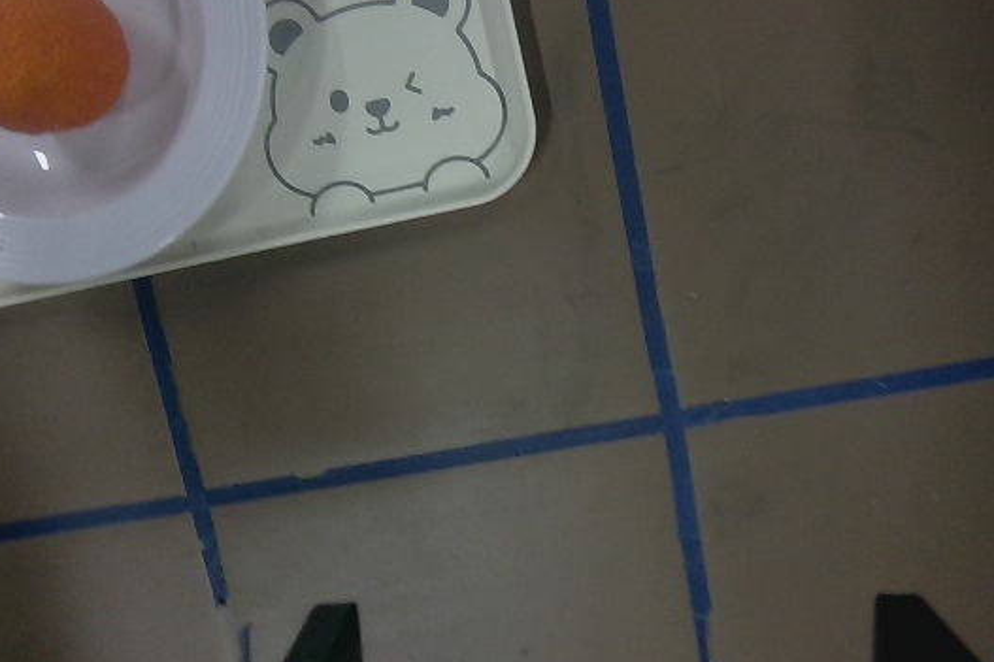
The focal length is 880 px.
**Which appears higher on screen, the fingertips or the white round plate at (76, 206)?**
the white round plate at (76, 206)

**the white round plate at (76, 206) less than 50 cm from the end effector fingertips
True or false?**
true

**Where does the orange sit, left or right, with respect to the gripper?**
left

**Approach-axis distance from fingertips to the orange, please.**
20.6 cm

